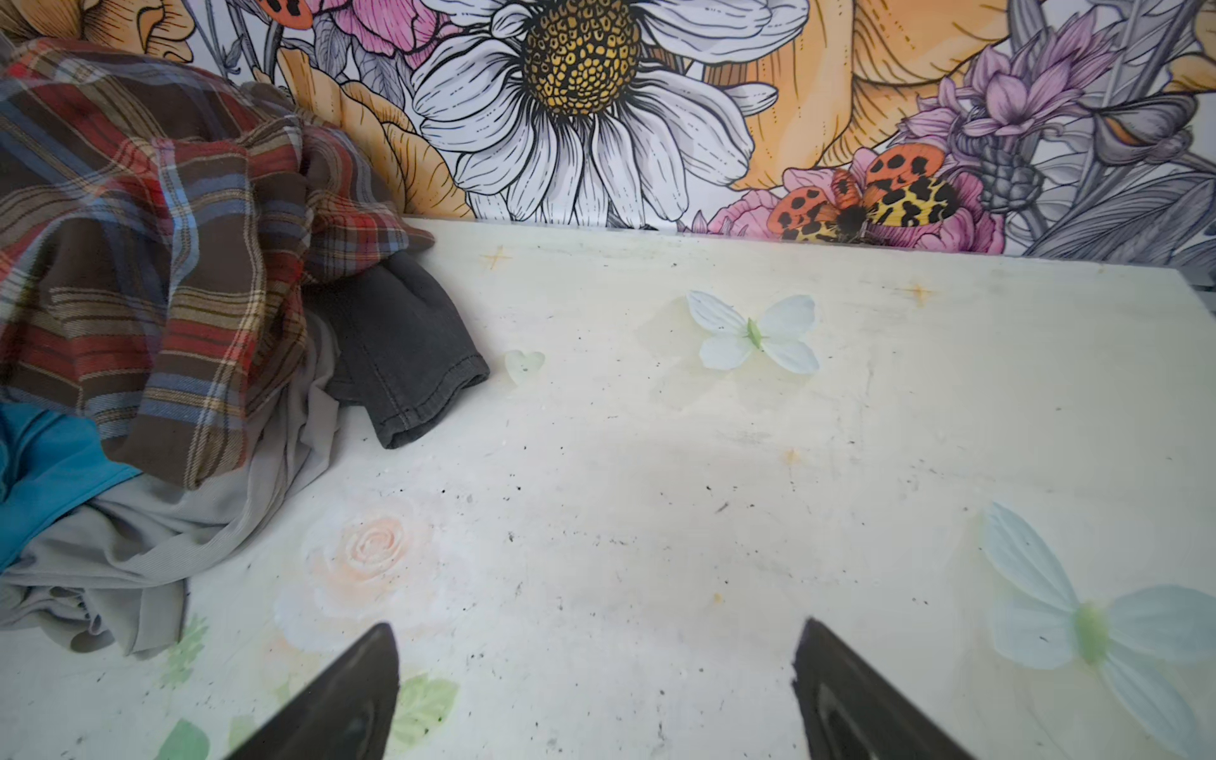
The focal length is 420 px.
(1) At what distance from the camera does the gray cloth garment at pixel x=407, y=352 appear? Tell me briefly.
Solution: 0.326 metres or so.
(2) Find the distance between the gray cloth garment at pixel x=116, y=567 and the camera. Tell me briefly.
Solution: Approximately 0.245 metres.
